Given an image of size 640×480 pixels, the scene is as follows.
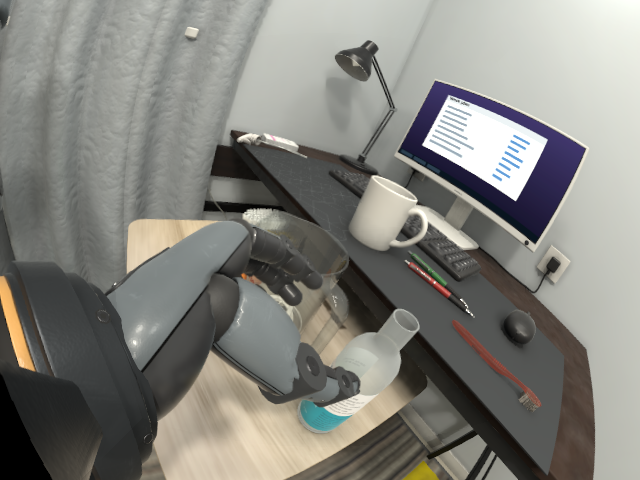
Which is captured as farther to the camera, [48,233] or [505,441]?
[48,233]

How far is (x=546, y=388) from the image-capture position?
241 mm

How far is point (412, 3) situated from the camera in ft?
2.469

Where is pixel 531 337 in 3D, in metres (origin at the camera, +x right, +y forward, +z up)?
(0.331, 0.299, -0.153)

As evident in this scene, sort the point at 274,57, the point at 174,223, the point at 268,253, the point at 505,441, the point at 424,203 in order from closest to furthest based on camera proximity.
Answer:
the point at 268,253 → the point at 505,441 → the point at 174,223 → the point at 274,57 → the point at 424,203

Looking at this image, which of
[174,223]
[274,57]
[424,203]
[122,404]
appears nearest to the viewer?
[122,404]

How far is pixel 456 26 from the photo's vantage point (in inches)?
28.59

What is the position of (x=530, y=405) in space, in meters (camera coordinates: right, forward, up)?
(0.251, 0.198, -0.198)

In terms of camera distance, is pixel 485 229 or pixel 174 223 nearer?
pixel 174 223

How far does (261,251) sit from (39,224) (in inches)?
34.18

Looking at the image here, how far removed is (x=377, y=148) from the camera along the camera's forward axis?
3.604 feet

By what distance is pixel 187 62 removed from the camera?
54.1 centimetres

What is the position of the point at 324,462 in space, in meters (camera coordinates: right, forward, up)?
(0.015, 0.671, -0.756)

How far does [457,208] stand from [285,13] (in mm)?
831

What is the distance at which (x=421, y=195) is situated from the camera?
3.084ft

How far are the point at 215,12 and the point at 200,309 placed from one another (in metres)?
0.782

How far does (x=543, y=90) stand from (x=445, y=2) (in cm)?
62.6

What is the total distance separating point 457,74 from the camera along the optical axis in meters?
0.771

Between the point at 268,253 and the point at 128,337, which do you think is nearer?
the point at 128,337

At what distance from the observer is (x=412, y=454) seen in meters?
0.769

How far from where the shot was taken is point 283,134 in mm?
901

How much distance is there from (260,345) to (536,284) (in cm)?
86.5
